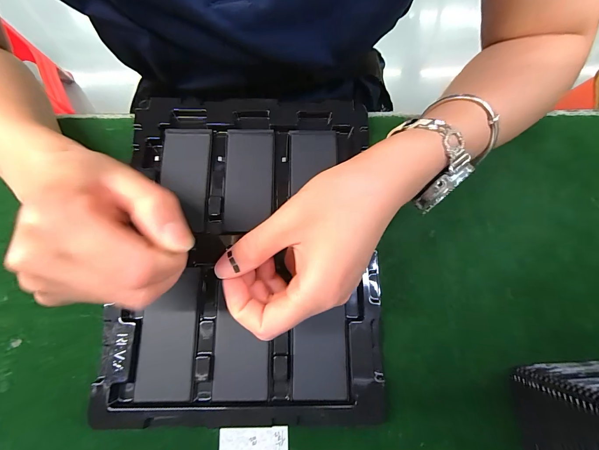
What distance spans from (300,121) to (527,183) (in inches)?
8.68

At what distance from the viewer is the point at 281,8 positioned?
207 millimetres

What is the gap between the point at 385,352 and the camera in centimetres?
23.7

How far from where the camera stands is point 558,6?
225 millimetres

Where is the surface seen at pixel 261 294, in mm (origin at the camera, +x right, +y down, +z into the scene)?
(-25, 46, 193)

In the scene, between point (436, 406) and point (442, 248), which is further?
point (442, 248)

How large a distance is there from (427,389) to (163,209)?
23.1 cm

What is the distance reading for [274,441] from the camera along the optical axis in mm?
222

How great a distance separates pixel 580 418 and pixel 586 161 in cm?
23.0

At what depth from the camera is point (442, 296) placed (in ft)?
0.81

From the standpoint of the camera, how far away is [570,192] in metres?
0.27

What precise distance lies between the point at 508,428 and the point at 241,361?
20.8cm

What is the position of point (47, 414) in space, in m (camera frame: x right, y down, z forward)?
(-0.192, 0.144, 0.224)

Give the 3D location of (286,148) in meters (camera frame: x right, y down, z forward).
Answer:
(-0.013, -0.072, 0.279)

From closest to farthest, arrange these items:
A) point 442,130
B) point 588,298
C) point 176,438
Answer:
point 442,130
point 176,438
point 588,298

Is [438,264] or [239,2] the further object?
[438,264]

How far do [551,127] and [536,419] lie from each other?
257mm

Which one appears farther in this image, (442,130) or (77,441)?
(77,441)

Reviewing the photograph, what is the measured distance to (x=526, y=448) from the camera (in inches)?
8.57

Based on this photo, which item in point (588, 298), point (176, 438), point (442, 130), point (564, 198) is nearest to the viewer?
point (442, 130)

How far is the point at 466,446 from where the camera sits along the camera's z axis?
0.22m

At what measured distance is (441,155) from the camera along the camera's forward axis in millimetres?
187

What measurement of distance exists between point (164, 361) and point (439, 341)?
0.22m
